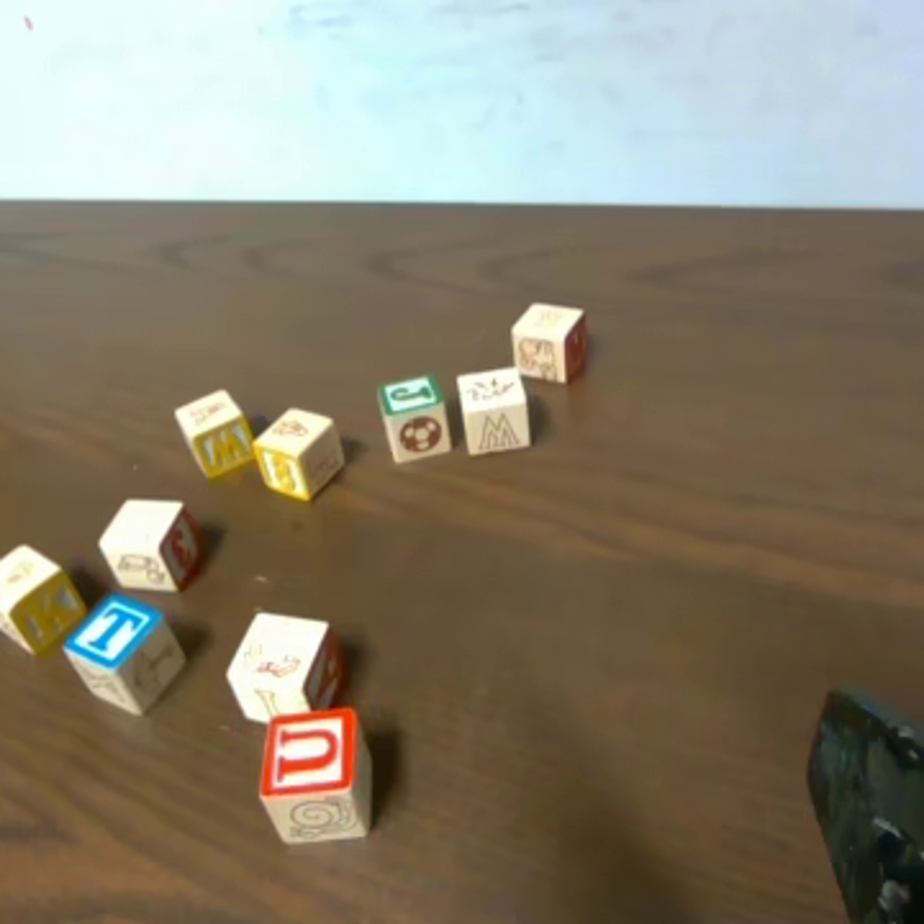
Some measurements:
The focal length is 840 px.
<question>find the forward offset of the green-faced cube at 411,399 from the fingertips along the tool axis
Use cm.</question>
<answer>Around 30.8 cm.</answer>
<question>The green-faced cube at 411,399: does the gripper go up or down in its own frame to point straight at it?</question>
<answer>Down.</answer>
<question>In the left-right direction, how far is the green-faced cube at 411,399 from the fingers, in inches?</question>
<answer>0.4 in to the right.</answer>
